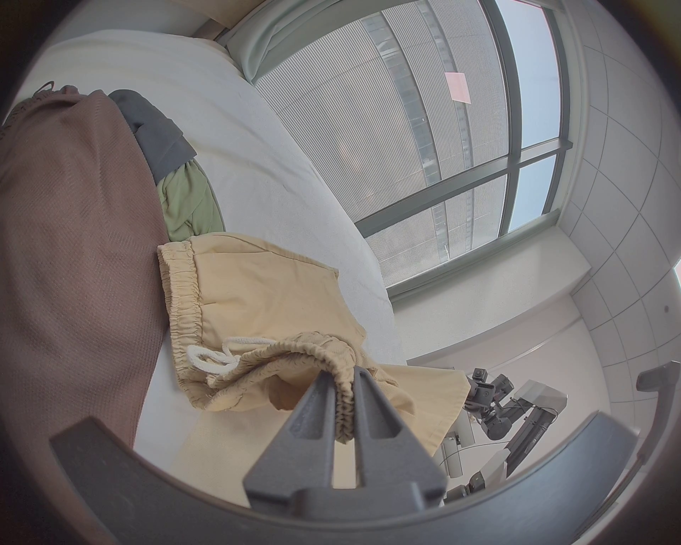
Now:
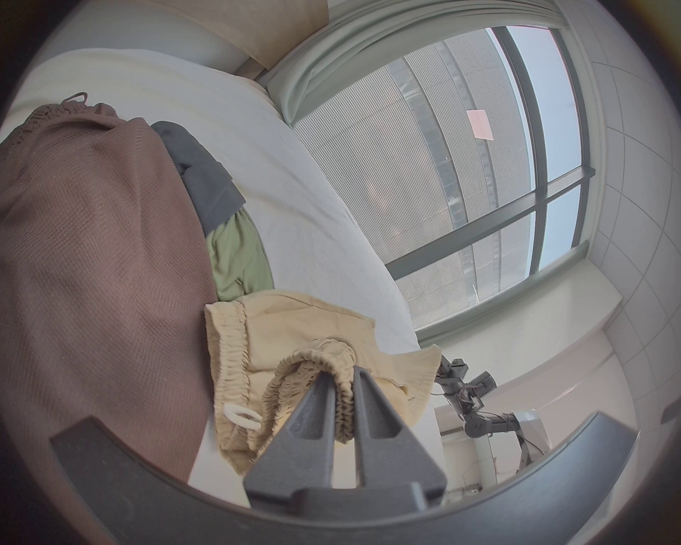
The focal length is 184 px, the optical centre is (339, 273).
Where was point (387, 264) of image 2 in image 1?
[357, 222]
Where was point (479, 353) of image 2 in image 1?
[447, 309]
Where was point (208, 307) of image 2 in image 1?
[160, 247]
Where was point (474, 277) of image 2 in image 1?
[447, 238]
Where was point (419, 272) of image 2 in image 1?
[388, 230]
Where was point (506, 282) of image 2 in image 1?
[476, 243]
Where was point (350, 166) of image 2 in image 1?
[315, 122]
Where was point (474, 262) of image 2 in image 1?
[447, 224]
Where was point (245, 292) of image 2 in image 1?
[194, 233]
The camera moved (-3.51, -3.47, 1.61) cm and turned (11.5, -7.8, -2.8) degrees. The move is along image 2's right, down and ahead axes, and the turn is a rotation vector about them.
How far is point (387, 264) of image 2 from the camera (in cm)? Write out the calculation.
Match in image 1: (357, 222)
Lens distortion: small
Without the rotation = (357, 222) rotated by (-11.5, 7.8, 2.8) degrees = (383, 261)
Parallax in x = 383 - 387 = -4 px, too small to triangulate
Estimated depth ~ 159.7 cm
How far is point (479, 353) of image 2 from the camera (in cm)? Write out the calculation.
Match in image 1: (447, 309)
Lens distortion: too large to triangulate
Estimated depth ~ 159.6 cm
